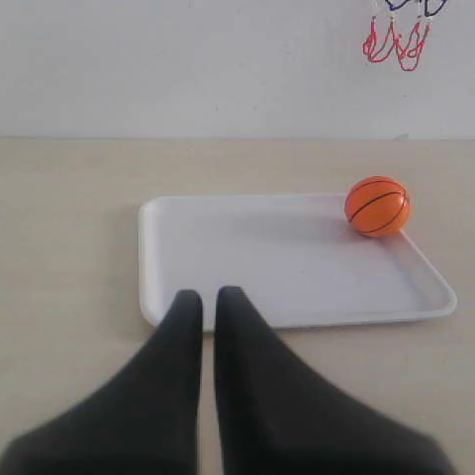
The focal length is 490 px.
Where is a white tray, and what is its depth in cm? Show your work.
Position in the image: (288, 247)
Edge pixels: (140, 264), (428, 260)
Size in the image = sqrt((428 - 140)^2 + (264 - 260)^2) = 288 px
Real size ≈ 26.4 cm
Distance = focal length * real size / size in the image = 490 * 26.4 / 288 = 44.9 cm
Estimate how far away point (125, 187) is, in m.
0.558
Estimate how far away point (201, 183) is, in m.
0.575
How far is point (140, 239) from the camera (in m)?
0.468
